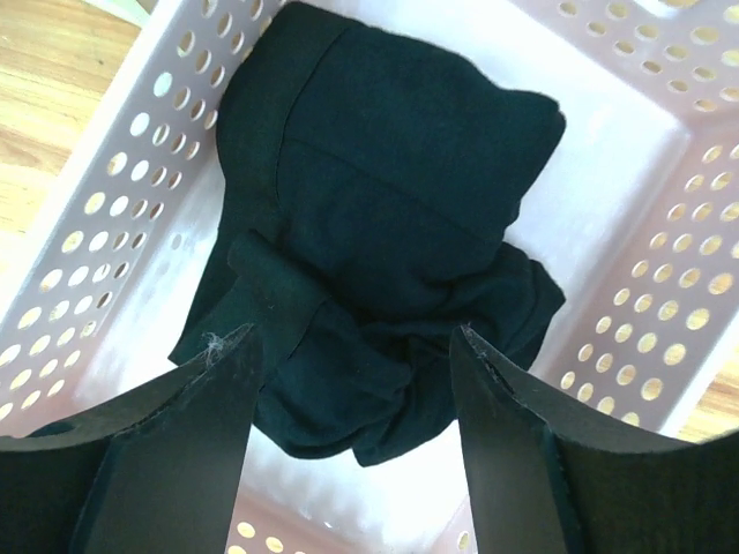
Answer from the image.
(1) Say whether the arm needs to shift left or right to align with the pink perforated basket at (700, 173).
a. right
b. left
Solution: a
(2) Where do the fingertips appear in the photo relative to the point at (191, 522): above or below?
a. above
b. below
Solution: a
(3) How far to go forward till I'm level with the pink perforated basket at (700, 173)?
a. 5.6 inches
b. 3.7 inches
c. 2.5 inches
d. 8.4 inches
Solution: b
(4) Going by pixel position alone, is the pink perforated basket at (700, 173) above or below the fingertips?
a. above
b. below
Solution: a
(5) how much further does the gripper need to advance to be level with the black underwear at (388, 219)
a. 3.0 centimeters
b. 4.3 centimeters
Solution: b
